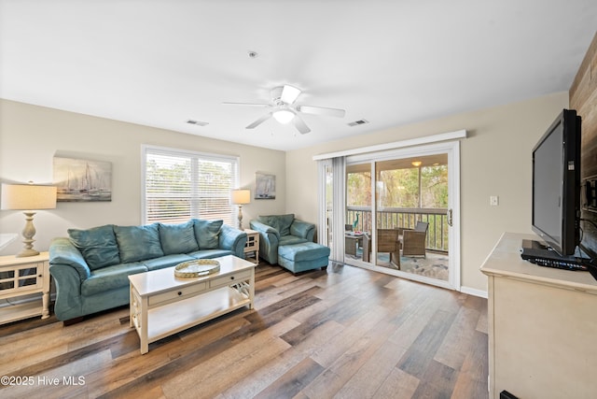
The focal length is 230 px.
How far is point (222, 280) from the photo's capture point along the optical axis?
237cm

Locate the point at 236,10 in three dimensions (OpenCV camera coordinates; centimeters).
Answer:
(-38, -116, 139)

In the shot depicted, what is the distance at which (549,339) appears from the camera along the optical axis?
107cm

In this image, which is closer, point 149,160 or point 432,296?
point 432,296

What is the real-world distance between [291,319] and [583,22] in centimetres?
323

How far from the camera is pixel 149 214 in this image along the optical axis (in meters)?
3.66

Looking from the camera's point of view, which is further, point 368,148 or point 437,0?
point 368,148

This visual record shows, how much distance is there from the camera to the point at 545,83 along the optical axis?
7.37ft

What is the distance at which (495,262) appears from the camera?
1.34 m

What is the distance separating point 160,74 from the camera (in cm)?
210

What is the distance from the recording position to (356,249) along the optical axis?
4.36m

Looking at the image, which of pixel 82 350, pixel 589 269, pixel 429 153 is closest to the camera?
pixel 589 269

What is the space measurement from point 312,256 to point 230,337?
6.37 feet

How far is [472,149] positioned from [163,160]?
4.62 metres

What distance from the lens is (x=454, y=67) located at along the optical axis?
1.98 metres

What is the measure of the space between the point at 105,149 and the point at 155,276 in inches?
86.8

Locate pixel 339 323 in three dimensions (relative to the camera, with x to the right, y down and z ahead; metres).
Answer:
(0.42, 1.28, 2.33)

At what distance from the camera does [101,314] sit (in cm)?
248

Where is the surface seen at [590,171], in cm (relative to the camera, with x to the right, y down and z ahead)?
(225, -22, 175)

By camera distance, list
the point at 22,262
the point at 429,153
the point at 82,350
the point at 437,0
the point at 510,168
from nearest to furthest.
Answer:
the point at 437,0
the point at 82,350
the point at 22,262
the point at 510,168
the point at 429,153

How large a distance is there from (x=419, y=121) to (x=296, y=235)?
118 inches

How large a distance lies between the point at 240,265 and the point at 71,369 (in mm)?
1469

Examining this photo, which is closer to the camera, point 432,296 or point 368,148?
point 432,296
